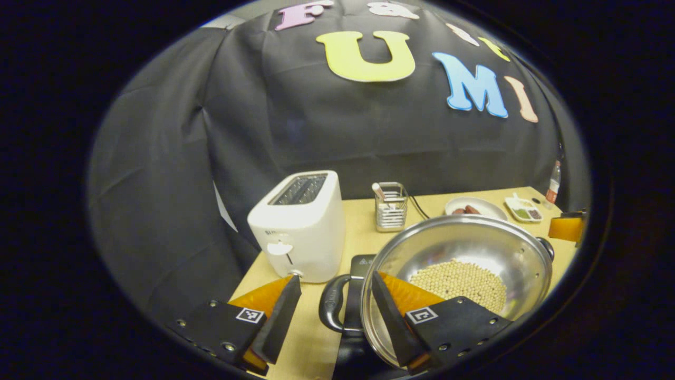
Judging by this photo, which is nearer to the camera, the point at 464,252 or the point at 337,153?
the point at 464,252

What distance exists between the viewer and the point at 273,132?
0.53 m

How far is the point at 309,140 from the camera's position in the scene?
53.8 centimetres

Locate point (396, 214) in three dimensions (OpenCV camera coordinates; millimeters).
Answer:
(151, 61, 405)

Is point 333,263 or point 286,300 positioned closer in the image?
point 286,300

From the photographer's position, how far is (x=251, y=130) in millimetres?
516

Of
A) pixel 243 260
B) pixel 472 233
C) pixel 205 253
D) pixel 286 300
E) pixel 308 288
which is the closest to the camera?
pixel 286 300

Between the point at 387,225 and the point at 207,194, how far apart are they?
0.62 m

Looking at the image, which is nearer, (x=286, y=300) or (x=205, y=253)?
(x=286, y=300)

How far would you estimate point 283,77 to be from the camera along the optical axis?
434 millimetres

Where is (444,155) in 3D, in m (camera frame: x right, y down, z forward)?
(0.401, -0.156, 0.520)

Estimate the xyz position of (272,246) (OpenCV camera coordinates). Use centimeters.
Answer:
(-9.1, 8.7, 21.8)

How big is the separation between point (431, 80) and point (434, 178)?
42.9 centimetres

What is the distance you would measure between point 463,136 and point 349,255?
62.0cm

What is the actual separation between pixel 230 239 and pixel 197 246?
0.17 metres

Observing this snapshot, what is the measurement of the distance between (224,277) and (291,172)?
0.55 meters

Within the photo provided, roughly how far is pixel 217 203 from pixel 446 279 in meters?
0.73

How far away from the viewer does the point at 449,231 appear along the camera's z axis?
0.695 ft

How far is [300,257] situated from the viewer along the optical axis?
0.23 metres

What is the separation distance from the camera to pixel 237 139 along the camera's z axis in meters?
0.53

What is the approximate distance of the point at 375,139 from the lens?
1.716 feet

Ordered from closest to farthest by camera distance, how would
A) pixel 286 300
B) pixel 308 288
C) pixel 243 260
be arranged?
pixel 286 300 < pixel 308 288 < pixel 243 260

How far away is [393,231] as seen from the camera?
15.85 inches
